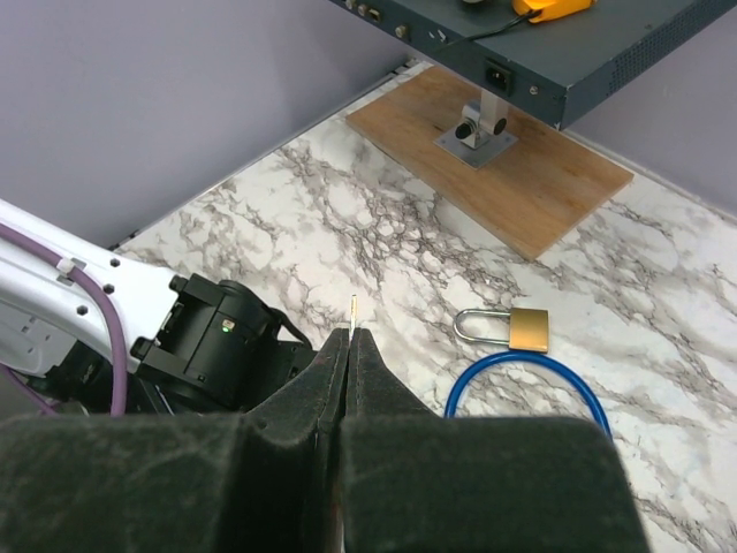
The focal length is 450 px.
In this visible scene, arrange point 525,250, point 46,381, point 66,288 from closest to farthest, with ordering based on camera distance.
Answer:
point 66,288 < point 46,381 < point 525,250

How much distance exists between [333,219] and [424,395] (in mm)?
317

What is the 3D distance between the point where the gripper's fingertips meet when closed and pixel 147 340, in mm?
171

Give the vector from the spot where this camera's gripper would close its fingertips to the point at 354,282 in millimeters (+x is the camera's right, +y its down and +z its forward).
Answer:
(-19, -14, 493)

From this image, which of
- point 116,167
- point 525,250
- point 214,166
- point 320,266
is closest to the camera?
point 525,250

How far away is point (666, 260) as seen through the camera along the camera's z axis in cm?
59.1

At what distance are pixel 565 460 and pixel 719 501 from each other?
0.559m

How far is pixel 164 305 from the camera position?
273 mm

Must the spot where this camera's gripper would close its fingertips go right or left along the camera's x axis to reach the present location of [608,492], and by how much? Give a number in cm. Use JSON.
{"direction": "right", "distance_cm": 2.2}

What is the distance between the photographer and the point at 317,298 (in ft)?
2.087

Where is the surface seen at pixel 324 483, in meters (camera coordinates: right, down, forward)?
(-0.006, 0.025, 0.055)

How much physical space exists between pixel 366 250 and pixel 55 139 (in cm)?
47.4

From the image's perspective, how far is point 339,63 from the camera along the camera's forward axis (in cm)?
87.1

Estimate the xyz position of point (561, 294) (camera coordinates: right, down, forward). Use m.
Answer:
(0.247, 0.020, 0.586)

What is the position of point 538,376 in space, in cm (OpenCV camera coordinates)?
(19.7, 11.4, 53.1)

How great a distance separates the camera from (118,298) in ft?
0.874

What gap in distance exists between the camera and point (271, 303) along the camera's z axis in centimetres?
64.2

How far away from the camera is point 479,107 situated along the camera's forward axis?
2.230ft

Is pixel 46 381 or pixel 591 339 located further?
pixel 591 339

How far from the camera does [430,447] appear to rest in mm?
32

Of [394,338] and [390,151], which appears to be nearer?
[394,338]

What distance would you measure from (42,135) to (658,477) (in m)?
0.873

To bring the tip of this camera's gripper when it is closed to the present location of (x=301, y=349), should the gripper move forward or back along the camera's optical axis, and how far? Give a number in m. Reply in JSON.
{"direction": "forward", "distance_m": 0.166}

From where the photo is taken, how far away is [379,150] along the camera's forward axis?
0.789 m

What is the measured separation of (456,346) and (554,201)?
27.1 centimetres

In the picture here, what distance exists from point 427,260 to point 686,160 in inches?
15.40

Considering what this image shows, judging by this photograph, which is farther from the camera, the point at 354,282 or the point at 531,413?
the point at 354,282
